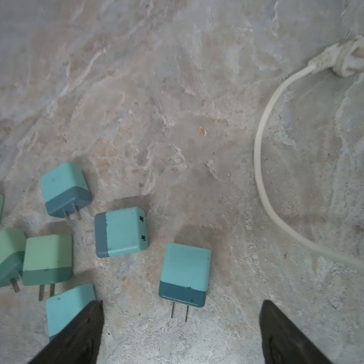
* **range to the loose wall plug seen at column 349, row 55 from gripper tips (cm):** 24.8
